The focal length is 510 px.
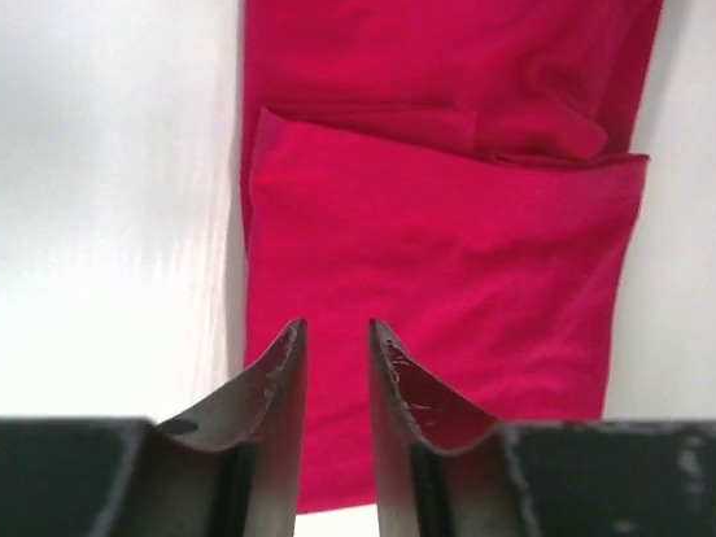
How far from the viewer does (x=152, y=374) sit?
0.228 metres

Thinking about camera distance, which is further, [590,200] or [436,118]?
[590,200]

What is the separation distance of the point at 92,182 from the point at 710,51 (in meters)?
0.333

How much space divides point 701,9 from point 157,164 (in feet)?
0.983

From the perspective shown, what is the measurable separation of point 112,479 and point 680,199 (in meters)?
0.354

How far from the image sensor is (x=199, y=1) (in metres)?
0.194

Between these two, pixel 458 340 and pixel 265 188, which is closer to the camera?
pixel 265 188

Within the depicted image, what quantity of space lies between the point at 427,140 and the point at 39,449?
0.219 metres

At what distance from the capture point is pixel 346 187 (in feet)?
0.747

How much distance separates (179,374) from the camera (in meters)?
0.233

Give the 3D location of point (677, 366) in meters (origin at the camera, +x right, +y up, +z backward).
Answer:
(0.223, -0.068, -0.351)

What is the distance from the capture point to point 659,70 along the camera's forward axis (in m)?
0.279

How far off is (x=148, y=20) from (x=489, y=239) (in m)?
0.182

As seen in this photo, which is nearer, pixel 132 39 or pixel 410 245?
pixel 132 39

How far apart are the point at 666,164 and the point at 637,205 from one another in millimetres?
41

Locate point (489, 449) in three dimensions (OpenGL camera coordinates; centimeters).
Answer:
(1.0, -1.4, -3.9)

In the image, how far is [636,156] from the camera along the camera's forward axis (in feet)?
0.902

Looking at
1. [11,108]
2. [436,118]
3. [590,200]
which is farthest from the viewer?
[590,200]

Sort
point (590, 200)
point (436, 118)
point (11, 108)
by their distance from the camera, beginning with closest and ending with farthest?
point (11, 108)
point (436, 118)
point (590, 200)

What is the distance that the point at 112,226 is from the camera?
0.670 ft

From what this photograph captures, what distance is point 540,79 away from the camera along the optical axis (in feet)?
0.797

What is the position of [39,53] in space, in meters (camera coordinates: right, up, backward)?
(-0.119, 0.080, -0.180)

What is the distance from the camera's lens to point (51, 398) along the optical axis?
0.708ft
